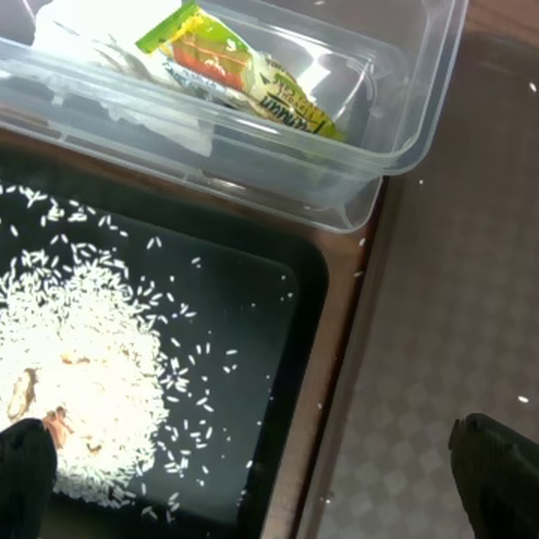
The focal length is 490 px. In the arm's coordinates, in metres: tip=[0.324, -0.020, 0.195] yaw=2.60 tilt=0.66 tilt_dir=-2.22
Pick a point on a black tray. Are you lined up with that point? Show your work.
Black tray: pixel (261, 264)
Going straight down, the gripper lands at: (219, 393)
Error right in the picture ≈ 0.025 m
Error up in the picture ≈ 0.079 m
Picture right, in the arm's axes = (cos(yaw), sin(yaw)) = (cos(2.60), sin(2.60)) = (-0.857, 0.516)
Picture up, in the arm's axes = (-sin(yaw), cos(yaw)) = (-0.516, -0.857)
Move = error right × picture right + error up × picture up = 0.025 × (-0.857, 0.516) + 0.079 × (-0.516, -0.857) = (-0.062, -0.055) m
New position = tip + move = (0.324, -0.020) + (-0.062, -0.055) = (0.262, -0.075) m
Length of the move = √((-0.062)² + (-0.055)²) = 0.083 m
Lined up (within 0.02 m)? 0.083 ≥ 0.02, so no
